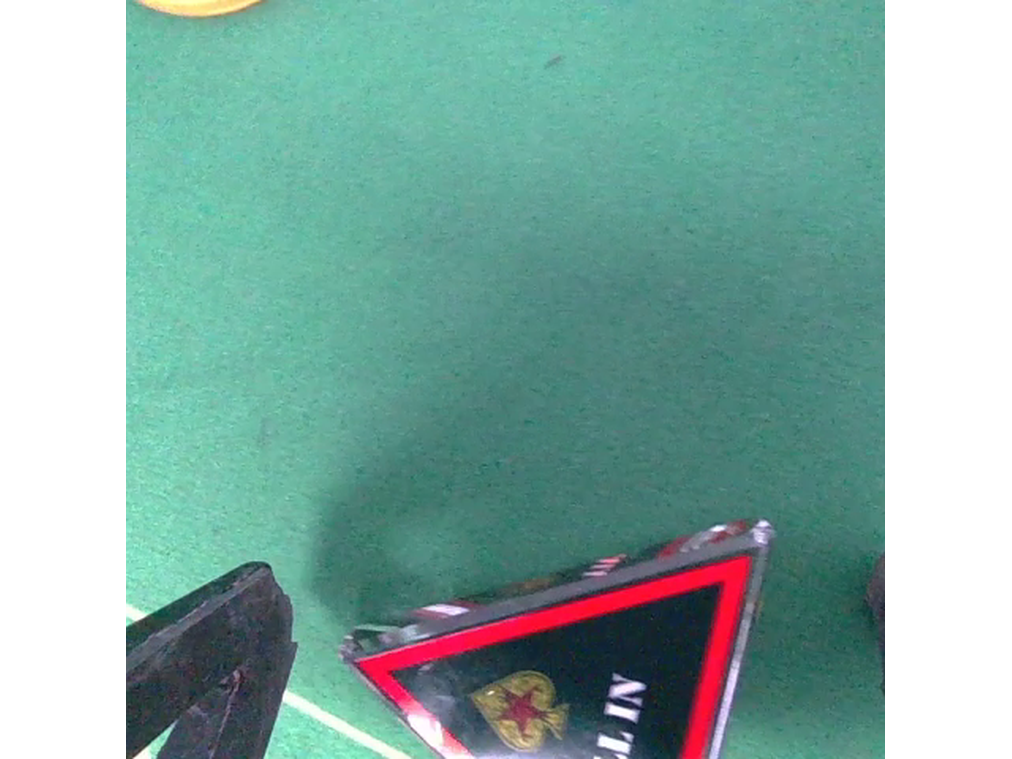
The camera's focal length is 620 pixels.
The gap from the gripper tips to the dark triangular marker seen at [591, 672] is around 1.1 cm.
